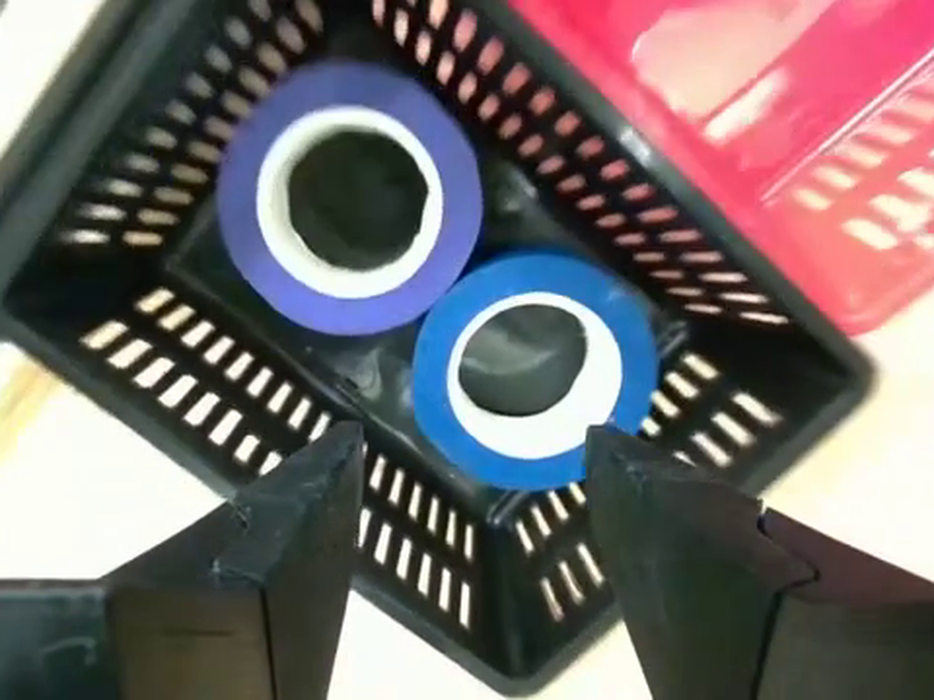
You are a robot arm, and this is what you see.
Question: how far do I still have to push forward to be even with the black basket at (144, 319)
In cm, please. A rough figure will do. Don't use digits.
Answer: Five centimetres

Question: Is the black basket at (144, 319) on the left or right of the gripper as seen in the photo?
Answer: Left

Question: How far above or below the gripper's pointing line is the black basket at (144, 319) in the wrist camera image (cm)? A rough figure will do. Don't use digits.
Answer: One centimetre up

